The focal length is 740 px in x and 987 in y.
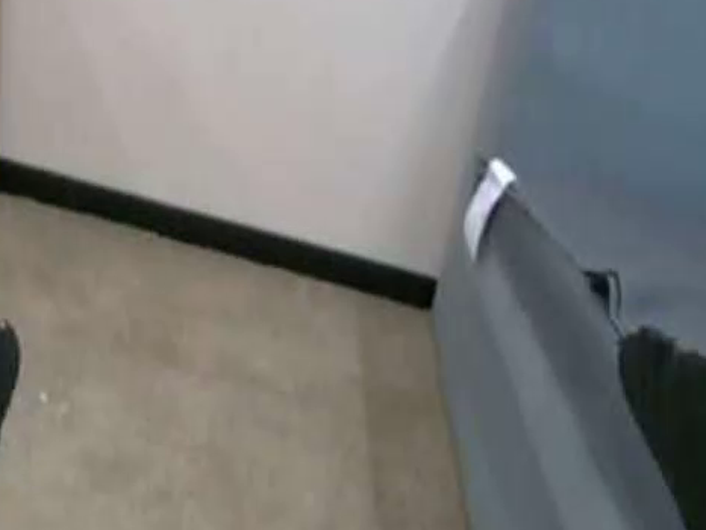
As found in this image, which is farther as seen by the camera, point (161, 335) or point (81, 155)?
point (81, 155)

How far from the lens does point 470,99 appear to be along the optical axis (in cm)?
129.9

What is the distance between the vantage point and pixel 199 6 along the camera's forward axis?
1.233 meters

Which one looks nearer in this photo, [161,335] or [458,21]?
[161,335]

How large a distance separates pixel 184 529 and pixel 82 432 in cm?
17.2

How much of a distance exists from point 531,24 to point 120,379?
698 millimetres

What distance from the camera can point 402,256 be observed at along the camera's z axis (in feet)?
4.490

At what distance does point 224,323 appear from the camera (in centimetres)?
114.9

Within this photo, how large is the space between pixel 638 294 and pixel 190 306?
691 mm

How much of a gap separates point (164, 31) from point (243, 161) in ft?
0.690

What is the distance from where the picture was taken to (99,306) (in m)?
1.076

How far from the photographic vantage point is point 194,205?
1.320 meters

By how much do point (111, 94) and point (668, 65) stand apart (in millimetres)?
871

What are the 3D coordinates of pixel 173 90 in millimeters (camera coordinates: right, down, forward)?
(-310, -225, 1266)

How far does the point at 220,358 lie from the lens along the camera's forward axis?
3.501 feet

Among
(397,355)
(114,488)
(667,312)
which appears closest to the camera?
(667,312)

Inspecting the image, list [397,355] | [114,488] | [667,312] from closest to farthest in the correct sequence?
[667,312], [114,488], [397,355]

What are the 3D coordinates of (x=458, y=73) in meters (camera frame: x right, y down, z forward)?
(0.169, -0.236, 1.285)

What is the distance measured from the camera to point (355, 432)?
3.335 feet

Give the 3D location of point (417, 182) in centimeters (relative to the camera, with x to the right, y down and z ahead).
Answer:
(10.8, -10.6, 133.4)

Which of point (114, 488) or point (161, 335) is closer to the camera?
point (114, 488)

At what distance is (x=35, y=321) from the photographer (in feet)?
3.277

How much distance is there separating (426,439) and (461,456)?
0.105 m
